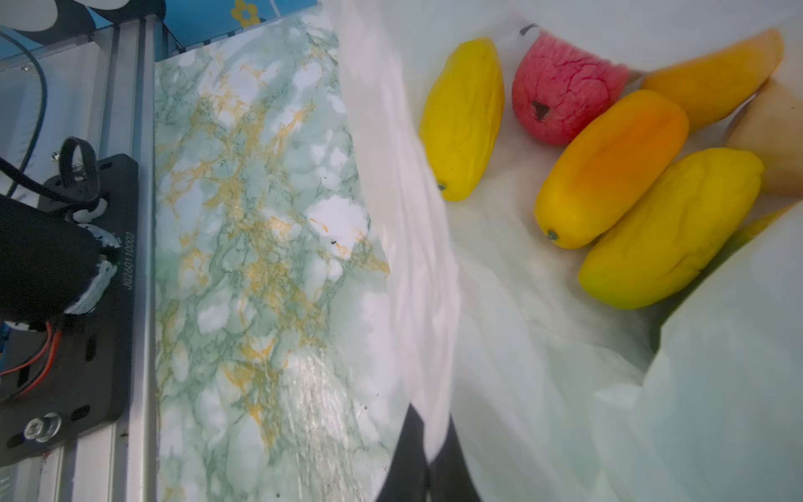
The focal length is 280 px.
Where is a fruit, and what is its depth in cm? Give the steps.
Pixel: (609, 170)
Opposite edges: (545, 233), (671, 100)
Size in the image = sqrt((671 - 545)**2 + (233 - 100)**2) = 183 px
Actual size ~ 11.0 cm
Distance = focal length * actual size / size in the image = 280 * 11.0 / 183 = 16.8 cm
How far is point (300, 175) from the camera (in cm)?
22.7
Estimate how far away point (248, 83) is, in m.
0.27
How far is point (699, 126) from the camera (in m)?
0.19
